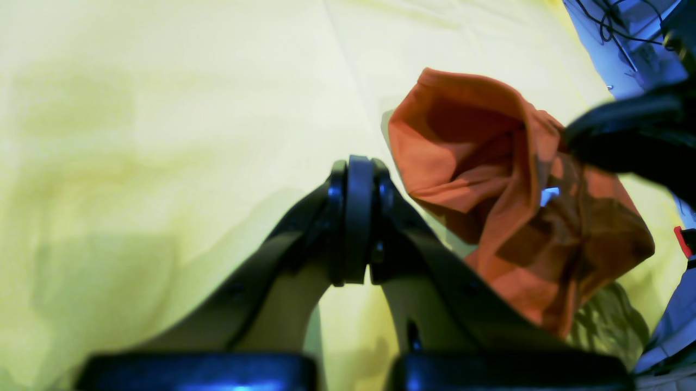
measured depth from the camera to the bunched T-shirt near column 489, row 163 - 22 cm
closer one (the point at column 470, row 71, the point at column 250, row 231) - the point at column 250, row 231
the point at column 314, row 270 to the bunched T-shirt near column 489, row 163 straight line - 18 cm
